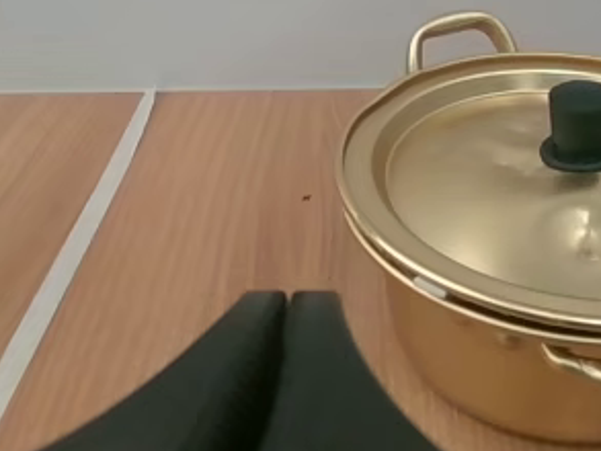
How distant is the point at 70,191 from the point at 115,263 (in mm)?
71

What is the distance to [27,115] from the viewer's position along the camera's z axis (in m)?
0.495

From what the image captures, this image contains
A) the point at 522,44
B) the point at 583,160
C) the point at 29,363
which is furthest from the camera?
the point at 522,44

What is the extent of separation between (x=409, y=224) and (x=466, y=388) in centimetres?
5.9

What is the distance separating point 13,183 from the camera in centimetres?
43.6

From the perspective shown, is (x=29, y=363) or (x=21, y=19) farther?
(x=21, y=19)

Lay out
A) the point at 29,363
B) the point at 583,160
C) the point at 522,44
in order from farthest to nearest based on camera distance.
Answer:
the point at 522,44, the point at 29,363, the point at 583,160

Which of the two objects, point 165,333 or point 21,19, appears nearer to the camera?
point 165,333

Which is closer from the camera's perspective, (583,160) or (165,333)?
(583,160)

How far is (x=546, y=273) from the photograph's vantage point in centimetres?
23.8

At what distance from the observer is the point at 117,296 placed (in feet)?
1.169

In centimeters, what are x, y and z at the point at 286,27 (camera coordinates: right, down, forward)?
(-0.8, -11.9, 47.2)

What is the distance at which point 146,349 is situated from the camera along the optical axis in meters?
0.329

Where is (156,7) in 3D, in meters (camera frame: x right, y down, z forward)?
(-0.085, -0.131, 0.473)

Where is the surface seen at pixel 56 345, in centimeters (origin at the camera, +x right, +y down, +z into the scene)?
(-9.6, 4.6, 33.5)

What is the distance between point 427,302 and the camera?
24.6 centimetres

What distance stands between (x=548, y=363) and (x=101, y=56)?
0.359m

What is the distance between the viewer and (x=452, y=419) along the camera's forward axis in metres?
0.286

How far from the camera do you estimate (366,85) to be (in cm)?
48.9

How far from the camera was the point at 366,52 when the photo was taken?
0.476m

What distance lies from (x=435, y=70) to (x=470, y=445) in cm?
15.2

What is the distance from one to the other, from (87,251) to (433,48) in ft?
0.756

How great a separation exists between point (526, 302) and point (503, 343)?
0.068ft
